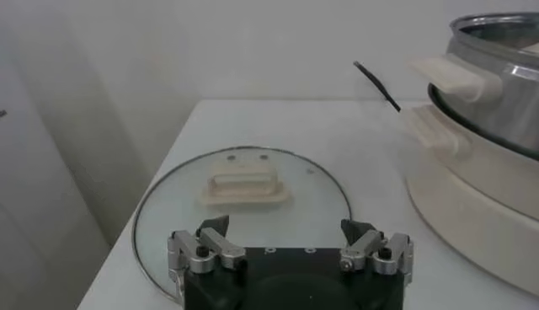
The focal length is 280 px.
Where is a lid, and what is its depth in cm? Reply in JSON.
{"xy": [245, 195], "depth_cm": 34.8}
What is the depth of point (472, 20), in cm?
34.2
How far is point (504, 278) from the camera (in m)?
0.283
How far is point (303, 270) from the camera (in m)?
0.142
